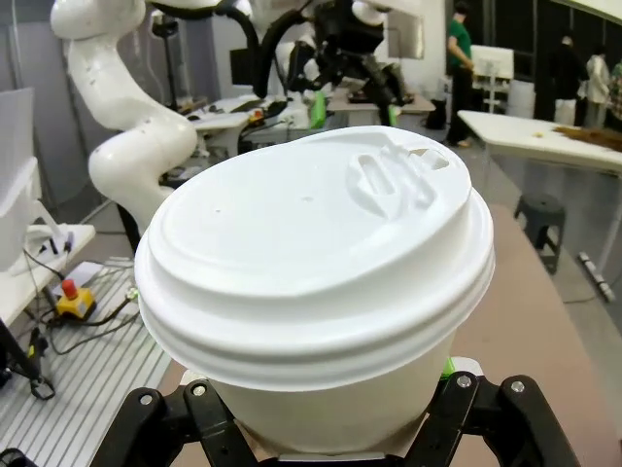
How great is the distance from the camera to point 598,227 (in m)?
2.199

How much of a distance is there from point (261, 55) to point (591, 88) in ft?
18.255

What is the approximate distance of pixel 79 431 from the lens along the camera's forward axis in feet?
1.599

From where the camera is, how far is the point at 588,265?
1778 mm

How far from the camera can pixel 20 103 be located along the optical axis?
695 millimetres

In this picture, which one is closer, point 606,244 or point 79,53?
point 79,53

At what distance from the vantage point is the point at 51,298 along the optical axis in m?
0.742

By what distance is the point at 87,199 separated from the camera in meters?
3.311

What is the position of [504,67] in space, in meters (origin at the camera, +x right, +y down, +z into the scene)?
(2.560, -2.293, 3.797)

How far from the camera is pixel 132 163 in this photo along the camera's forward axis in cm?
56.3

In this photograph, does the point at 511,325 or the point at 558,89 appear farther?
the point at 558,89

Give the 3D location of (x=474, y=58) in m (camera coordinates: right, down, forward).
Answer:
(2.107, -2.349, 3.808)

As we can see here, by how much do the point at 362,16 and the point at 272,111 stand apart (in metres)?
2.164

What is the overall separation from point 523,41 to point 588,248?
4548 millimetres

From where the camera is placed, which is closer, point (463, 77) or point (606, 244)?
point (606, 244)

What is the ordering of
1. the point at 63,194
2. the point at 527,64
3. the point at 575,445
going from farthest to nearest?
the point at 527,64, the point at 63,194, the point at 575,445

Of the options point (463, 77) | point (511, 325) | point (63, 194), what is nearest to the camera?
point (511, 325)

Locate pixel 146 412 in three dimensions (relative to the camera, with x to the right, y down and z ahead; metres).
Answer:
(-0.046, 0.047, 0.083)

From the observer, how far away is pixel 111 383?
23.20 inches

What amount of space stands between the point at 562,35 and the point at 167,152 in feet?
14.401

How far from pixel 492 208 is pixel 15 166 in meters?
1.225

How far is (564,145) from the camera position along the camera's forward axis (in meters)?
1.225

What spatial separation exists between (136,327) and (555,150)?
1572 millimetres
